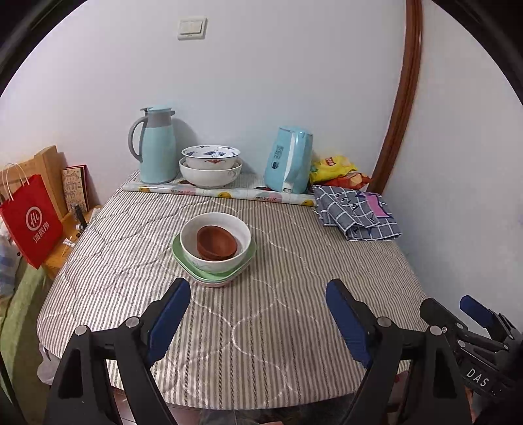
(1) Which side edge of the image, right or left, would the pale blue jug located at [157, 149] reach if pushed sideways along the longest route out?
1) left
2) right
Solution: 2
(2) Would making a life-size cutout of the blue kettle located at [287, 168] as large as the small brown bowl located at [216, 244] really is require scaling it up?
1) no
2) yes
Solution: 1
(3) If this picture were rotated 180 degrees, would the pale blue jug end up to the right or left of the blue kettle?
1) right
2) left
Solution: 1
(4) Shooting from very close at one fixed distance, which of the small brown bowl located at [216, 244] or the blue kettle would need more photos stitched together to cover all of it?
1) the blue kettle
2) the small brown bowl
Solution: 1
